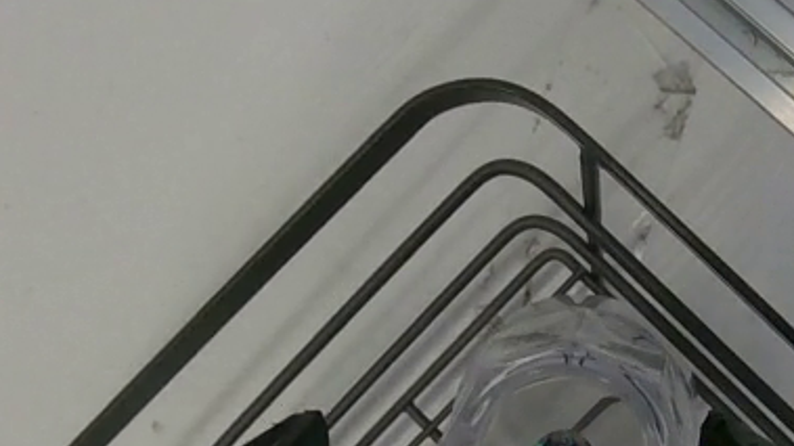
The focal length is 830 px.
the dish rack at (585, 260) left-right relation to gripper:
right
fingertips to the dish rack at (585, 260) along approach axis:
86mm
